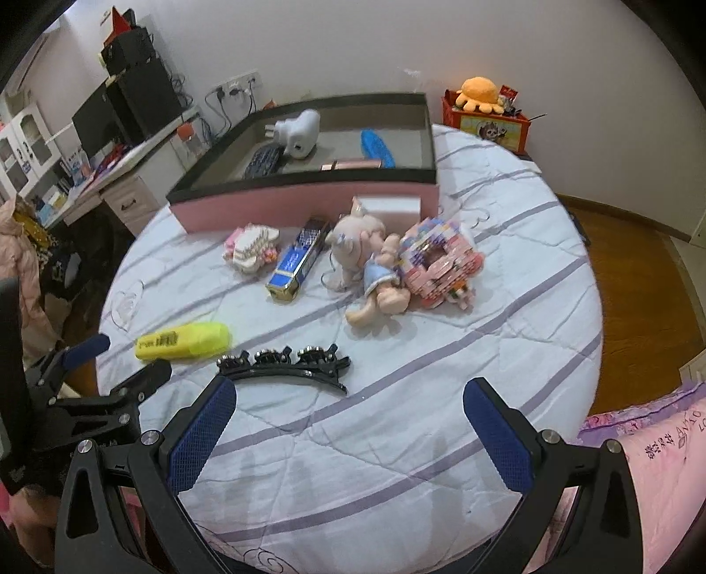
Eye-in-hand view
**In three-dimensional space, how far apart are the spot at pixel (264, 463) and the spot at pixel (292, 160)?
(A) 118.7 cm
(B) 17.9 cm
(C) 63.2 cm
(D) 33.6 cm**
D

**Can you tell how far the spot at pixel (118, 265) is from the camera?
(A) 201.8 cm
(B) 315.7 cm
(C) 129.0 cm
(D) 493.9 cm**
C

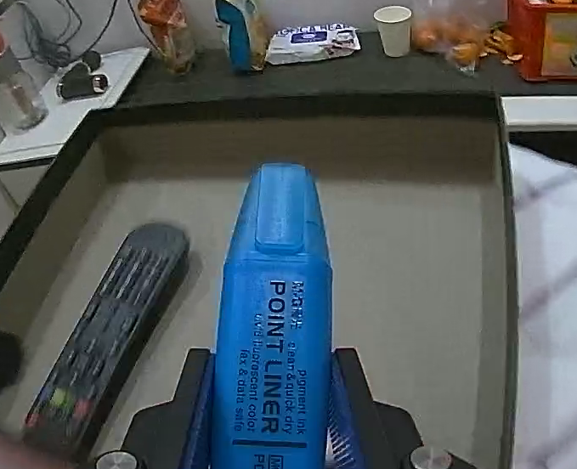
**In three-dimensional space, how far apart are the spot at pixel (563, 114) and the spot at pixel (62, 2)?
(A) 182.4 cm
(B) 70.3 cm
(C) 113.3 cm**
C

**Can you tell how far the spot at pixel (71, 14) is from the camera?
(A) 209.3 cm
(B) 61.7 cm
(C) 33.5 cm
(D) 113.7 cm**
D

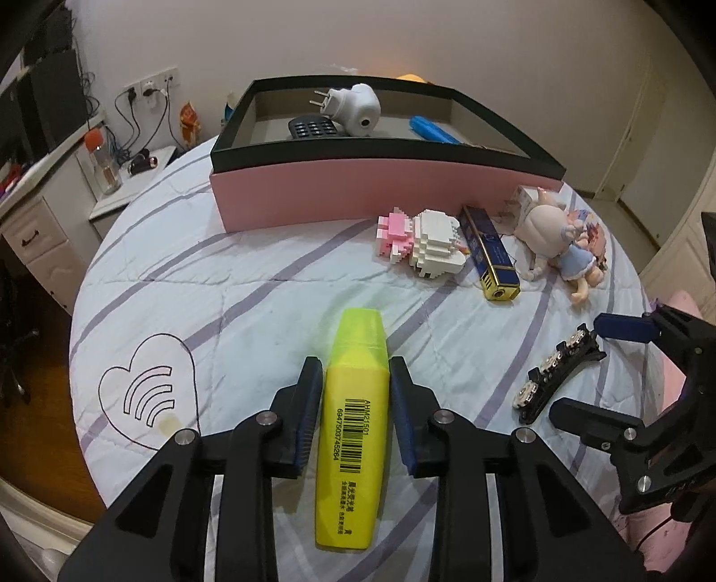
**In three-dimensional space, how far apart are the spot at pixel (243, 116) and the spot at pixel (473, 323)?
(A) 25.7 cm
(B) 11.7 cm
(C) 17.3 cm**
A

**Can you tell how far the spot at pixel (296, 89) is from the camera?
(A) 27.5 cm
(B) 15.3 cm
(C) 4.8 cm
(D) 8.6 cm**
A

